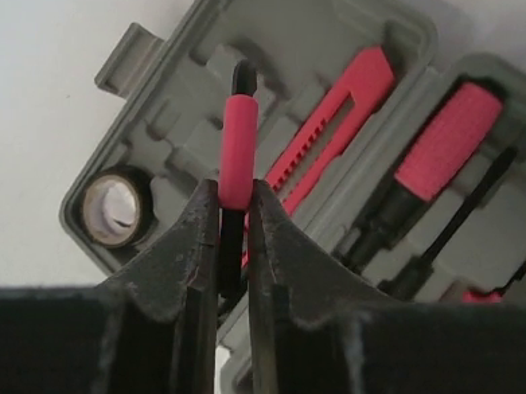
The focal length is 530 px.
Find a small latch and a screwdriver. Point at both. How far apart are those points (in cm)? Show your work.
Small latch: at (131, 59), depth: about 28.6 cm
Screwdriver: at (459, 127), depth: about 22.4 cm
Gap across the image: about 15.7 cm
Depth gap = 28.6 - 22.4 = 6.2 cm
Total distance = sqrt(gap across the image^2 + depth gap^2) = sqrt(15.7^2 + 6.2^2) = 16.9 cm
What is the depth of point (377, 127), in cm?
24.0
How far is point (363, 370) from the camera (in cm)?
4.0
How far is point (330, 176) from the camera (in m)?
0.248
